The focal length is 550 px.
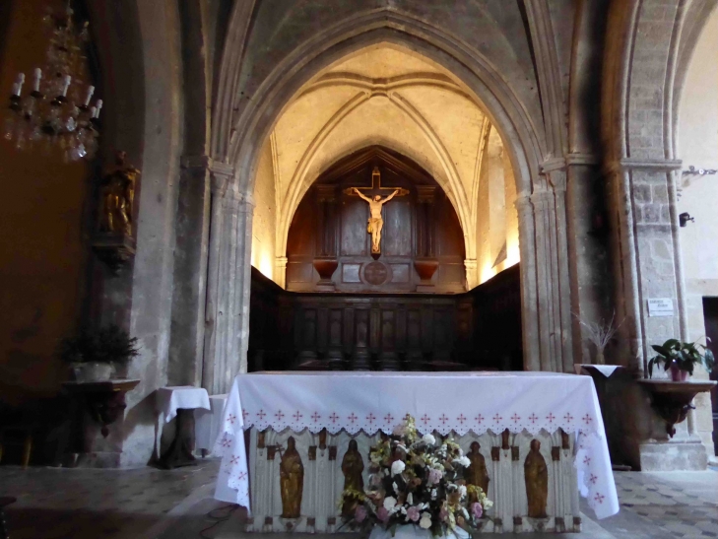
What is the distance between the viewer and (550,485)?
3.93 m

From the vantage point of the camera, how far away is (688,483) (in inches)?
233

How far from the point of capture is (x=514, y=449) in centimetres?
396

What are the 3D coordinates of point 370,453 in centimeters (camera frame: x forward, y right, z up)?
(353, 8, -118)

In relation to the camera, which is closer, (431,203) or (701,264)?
(701,264)

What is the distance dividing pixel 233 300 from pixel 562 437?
5741mm

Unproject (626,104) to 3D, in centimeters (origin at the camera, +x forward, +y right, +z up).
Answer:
(747, 363, 223)

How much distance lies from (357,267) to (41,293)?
9.31 m

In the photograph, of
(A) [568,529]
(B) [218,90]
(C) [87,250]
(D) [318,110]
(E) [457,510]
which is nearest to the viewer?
(E) [457,510]

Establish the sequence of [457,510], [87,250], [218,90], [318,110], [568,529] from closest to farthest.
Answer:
[457,510] → [568,529] → [87,250] → [218,90] → [318,110]

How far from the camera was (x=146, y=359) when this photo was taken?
22.8ft

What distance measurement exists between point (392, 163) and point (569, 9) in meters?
7.86

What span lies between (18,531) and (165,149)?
5.13 m

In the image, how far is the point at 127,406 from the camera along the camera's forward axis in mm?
6702

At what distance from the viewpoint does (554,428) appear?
3.90 metres

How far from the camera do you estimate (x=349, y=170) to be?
52.1 feet

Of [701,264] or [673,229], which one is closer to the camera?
[673,229]

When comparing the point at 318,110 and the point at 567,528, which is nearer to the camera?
the point at 567,528

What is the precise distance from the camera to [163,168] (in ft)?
24.9

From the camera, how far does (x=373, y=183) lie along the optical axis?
15460mm

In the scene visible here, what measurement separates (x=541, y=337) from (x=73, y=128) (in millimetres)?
6676

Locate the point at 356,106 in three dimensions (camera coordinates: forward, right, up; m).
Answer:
(13.83, -0.07, 4.08)

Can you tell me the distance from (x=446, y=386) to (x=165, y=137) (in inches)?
223
